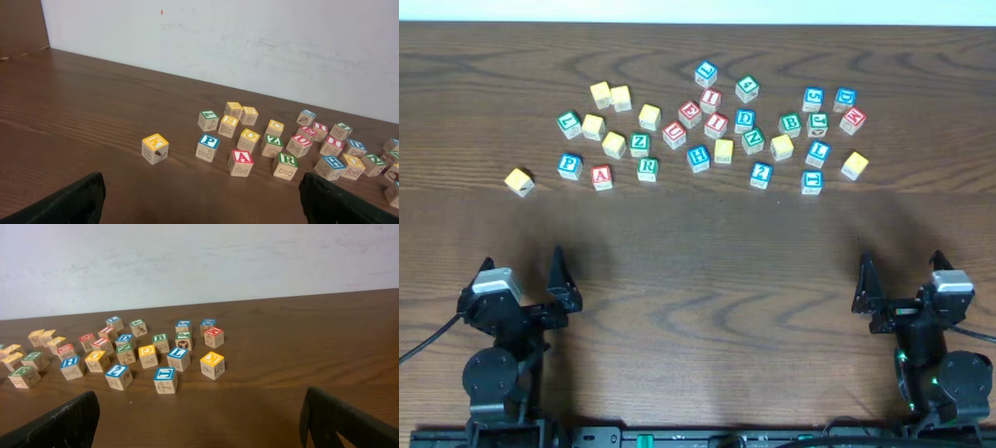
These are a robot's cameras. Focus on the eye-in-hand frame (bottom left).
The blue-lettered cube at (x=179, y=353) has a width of 1.6 in.
